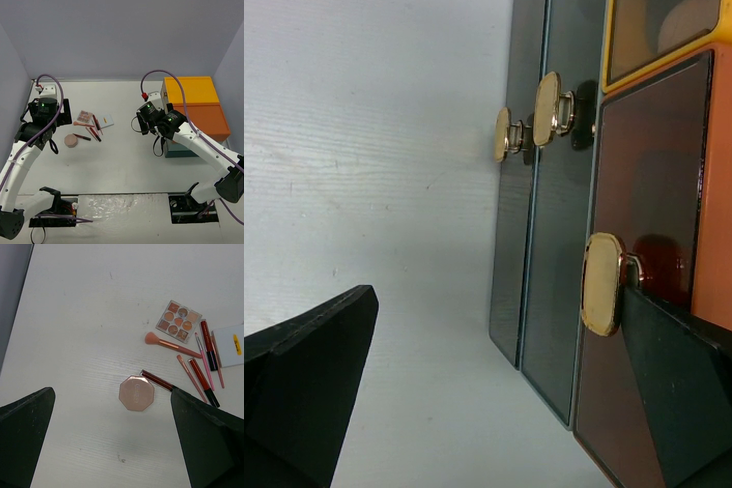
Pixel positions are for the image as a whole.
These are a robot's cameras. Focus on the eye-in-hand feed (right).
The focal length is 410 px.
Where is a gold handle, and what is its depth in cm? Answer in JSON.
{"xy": [602, 284], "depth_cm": 15.6}
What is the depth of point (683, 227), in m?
0.13
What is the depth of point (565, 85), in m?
0.23
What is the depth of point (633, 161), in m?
0.16
